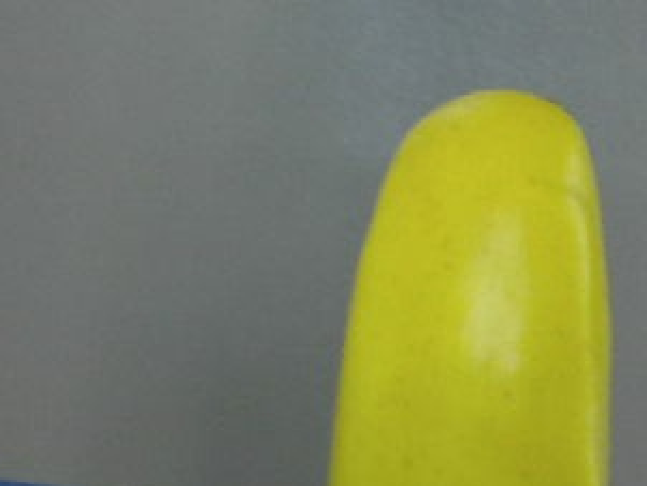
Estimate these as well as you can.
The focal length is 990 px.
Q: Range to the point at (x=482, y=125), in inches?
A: The depth is 6.1 in.
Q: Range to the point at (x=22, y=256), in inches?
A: The depth is 17.8 in.
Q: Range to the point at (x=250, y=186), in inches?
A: The depth is 17.7 in.
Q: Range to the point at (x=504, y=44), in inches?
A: The depth is 17.8 in.
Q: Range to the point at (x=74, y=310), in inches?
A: The depth is 17.5 in.
